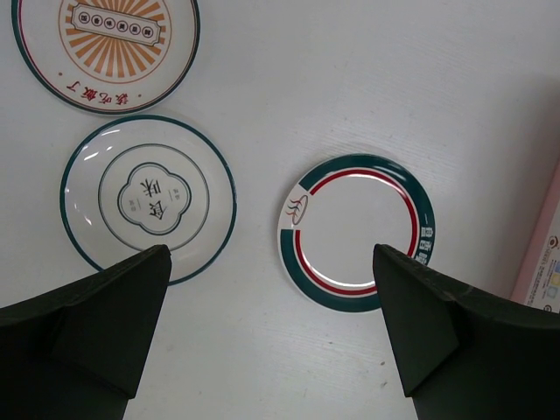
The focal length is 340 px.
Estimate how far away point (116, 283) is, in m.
0.103
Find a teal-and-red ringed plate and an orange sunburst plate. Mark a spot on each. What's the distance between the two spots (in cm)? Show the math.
Teal-and-red ringed plate: at (354, 232), depth ≈ 39.1 cm
Orange sunburst plate: at (105, 44), depth ≈ 34.8 cm
Difference across the image ≈ 32.9 cm
Depth difference = 39.1 - 34.8 = 4.3 cm
Total distance = sqrt(difference across the image^2 + depth difference^2) = sqrt(32.9^2 + 4.3^2) = 33.2 cm
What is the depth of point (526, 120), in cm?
39.5
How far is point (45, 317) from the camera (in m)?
0.074
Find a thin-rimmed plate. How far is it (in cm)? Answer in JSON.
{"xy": [149, 197], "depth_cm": 36.7}
